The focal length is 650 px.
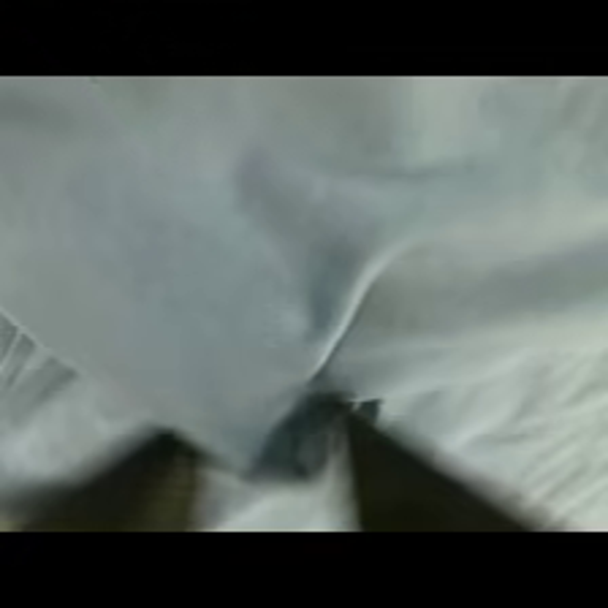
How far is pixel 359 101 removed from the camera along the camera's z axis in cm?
16.2

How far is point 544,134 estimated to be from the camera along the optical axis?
183mm

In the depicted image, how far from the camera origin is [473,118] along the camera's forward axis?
174 millimetres

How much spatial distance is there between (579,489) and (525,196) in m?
0.171

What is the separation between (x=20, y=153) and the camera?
14.6cm

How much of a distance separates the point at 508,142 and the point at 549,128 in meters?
0.013

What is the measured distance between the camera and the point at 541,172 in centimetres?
19.0

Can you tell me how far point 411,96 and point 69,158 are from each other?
0.085 metres

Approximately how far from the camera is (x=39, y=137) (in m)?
0.145

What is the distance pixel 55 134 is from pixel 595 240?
0.548ft

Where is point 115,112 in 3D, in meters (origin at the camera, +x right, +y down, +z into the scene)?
(-0.038, -0.046, 0.147)

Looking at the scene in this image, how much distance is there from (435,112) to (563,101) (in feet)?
0.131

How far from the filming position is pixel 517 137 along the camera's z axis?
18.1cm

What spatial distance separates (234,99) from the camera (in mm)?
153

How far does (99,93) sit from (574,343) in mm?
184

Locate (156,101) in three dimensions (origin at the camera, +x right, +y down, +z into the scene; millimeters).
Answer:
(-29, -48, 148)

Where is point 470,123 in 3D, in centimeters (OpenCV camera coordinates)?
(5.0, -5.1, 17.4)

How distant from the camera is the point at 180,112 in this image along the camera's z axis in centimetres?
15.1
